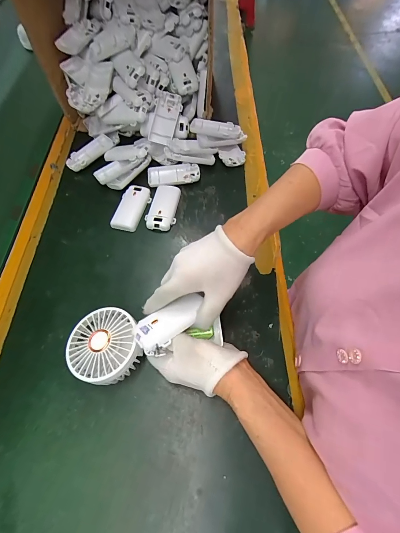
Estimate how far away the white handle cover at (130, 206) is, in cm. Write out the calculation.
Edge pixels: (143, 186), (121, 230)
Physical size ≈ 8.6 cm
Size in the image = √((143 − 121)² + (230 − 186)²) = 49 px
Focal length ≈ 280 px
Depth = focal length × physical size / size in the image = 280 × 8.6 / 49 = 49.1 cm
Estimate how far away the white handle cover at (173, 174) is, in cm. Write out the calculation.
Edge pixels: (147, 178), (200, 172)
Physical size ≈ 9.9 cm
Size in the image = √((200 − 147)² + (178 − 172)²) = 53 px
Depth = focal length × physical size / size in the image = 280 × 9.9 / 53 = 52.3 cm
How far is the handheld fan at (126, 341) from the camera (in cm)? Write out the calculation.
Edge pixels: (66, 344), (192, 324)
Physical size ≈ 15.3 cm
Size in the image = √((192 − 66)² + (344 − 324)²) = 128 px
Depth = focal length × physical size / size in the image = 280 × 15.3 / 128 = 33.5 cm
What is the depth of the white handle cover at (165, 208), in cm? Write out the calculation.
Edge pixels: (166, 185), (158, 231)
Physical size ≈ 8.1 cm
Size in the image = √((166 − 158)² + (231 − 185)²) = 47 px
Depth = focal length × physical size / size in the image = 280 × 8.1 / 47 = 48.3 cm
